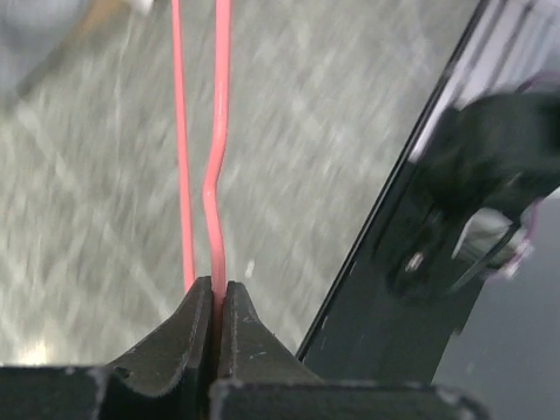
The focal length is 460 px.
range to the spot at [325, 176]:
44.7 cm
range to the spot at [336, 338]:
40.5 cm
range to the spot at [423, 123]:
49.2 cm
